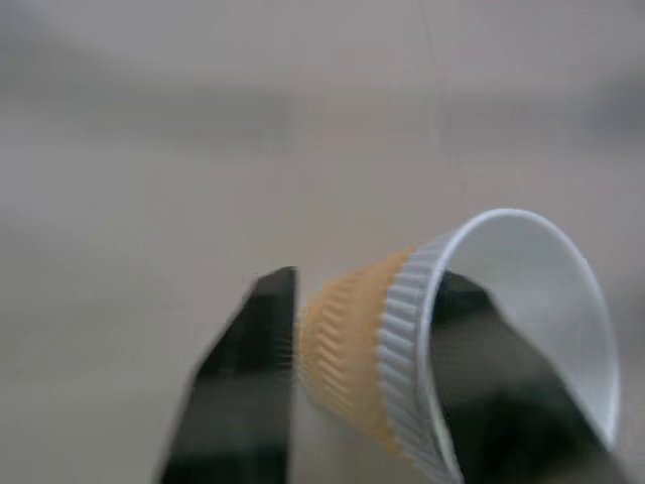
Q1. Please report the distance between the lens and the spot at (609, 396).
A1. Roughly 10.1 centimetres.

Q2. Which is the more faraway one, the spot at (151, 323) or the spot at (194, 378)?
A2. I'd go with the spot at (151, 323).

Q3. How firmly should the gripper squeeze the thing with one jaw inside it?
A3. Squeeze it gently, because its thin wall could crumple.

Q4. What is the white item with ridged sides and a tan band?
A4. A disposable cup

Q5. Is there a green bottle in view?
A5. No, there isn't.

Q6. Let me check the distance from the spot at (312, 336) to the cup at (403, 344).
A6. They're about 5.3 centimetres apart.

Q7. How do the spot at (251, 191) and the spot at (312, 336) compare, which is closer to the camera?
A7. The spot at (312, 336), I think.

